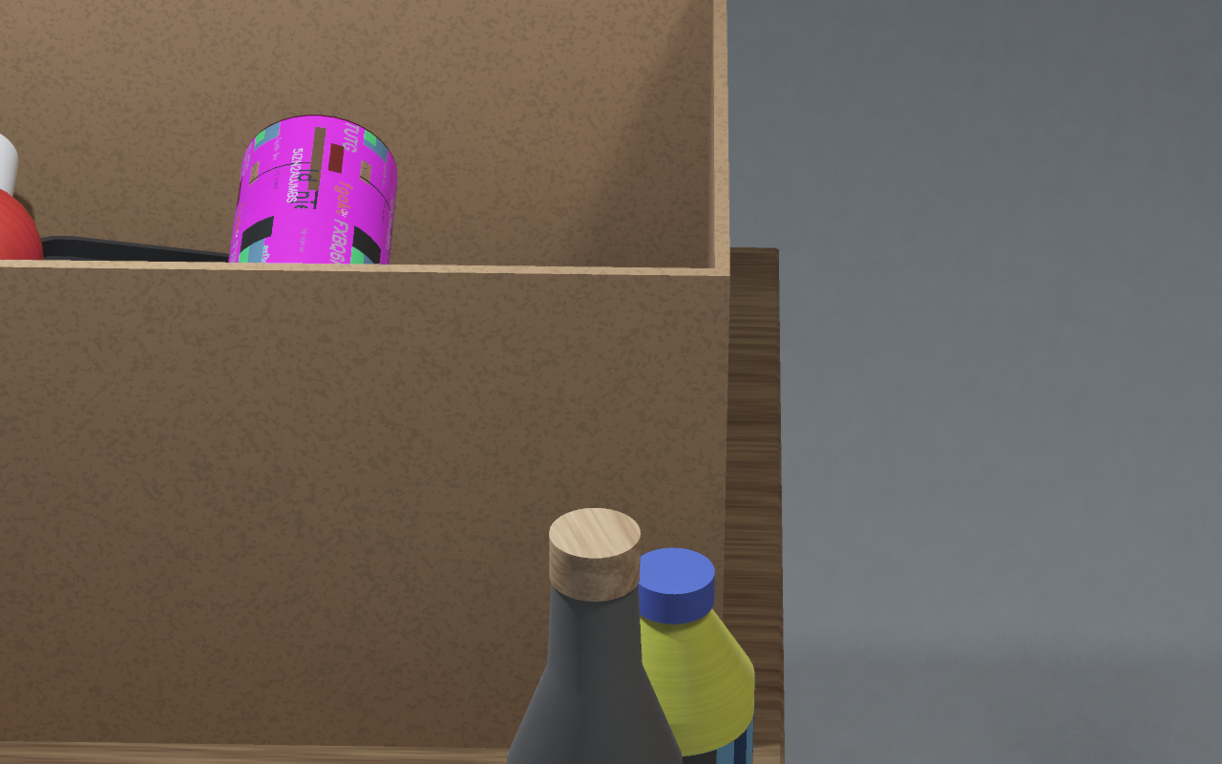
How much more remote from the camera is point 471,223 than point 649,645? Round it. 0.4 meters.
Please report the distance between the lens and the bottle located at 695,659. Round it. 1.4 meters.
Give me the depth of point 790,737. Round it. 2.8 meters.
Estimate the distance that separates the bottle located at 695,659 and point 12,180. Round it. 0.5 meters.
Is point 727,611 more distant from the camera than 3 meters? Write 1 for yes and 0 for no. 0
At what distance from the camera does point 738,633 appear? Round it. 1.6 meters.
